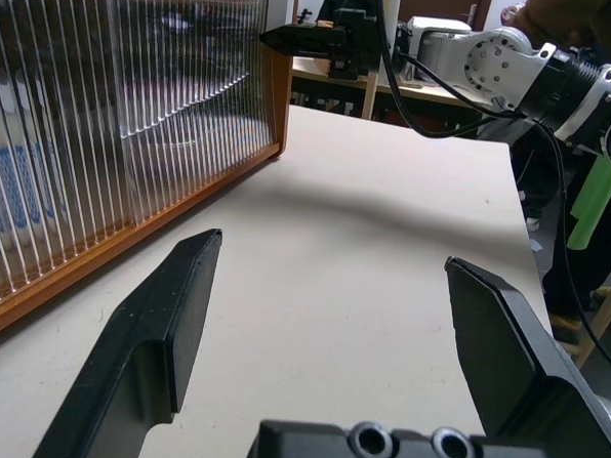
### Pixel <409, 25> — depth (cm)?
From the lens, pixel <409, 25> is about 36.0 cm away.

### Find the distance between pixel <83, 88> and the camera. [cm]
Pixel <83, 88> appears at a camera distance of 21.1 cm.

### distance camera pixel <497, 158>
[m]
The estimated depth of pixel <497, 158> from the camera is 0.612 m.

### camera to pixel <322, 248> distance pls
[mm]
From the viewpoint of this photo, pixel <322, 248> is 324 mm away.

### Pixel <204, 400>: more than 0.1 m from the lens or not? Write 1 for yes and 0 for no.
1

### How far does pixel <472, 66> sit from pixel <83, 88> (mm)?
Measured in 3D, the distance from pixel <83, 88> to pixel <472, 66> is 295 mm.

